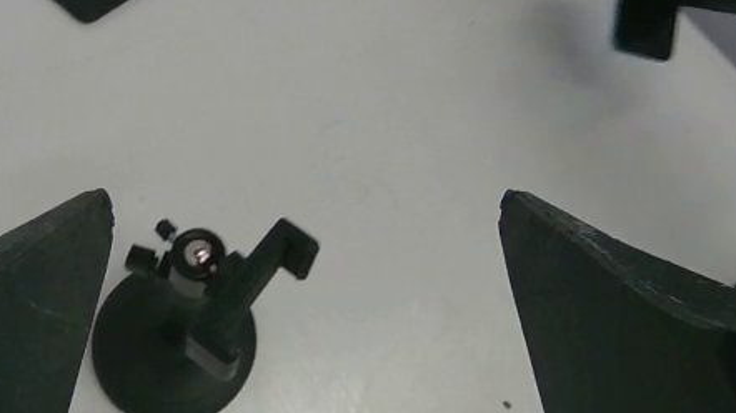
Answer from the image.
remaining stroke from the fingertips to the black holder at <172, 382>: 6.2 cm
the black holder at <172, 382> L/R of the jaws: Left
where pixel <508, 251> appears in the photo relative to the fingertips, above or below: Below
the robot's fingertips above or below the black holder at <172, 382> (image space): Above
